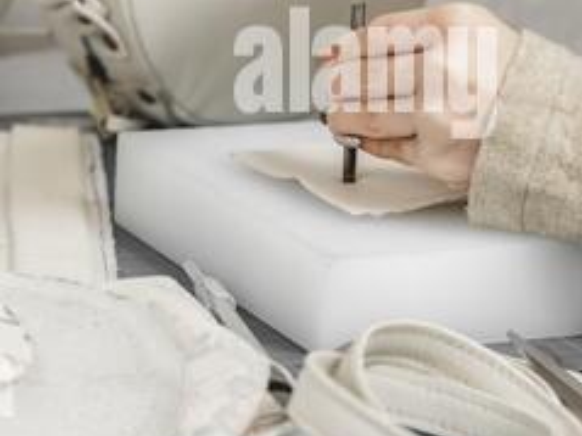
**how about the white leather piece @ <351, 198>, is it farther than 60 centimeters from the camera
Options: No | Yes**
Yes

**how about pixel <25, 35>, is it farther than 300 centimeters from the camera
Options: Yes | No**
No

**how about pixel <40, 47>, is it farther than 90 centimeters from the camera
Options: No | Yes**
Yes

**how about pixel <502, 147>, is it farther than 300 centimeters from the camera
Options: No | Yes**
No

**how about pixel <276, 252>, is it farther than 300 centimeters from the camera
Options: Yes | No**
No

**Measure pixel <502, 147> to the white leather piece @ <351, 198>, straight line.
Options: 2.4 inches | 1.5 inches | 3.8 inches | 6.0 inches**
3.8 inches

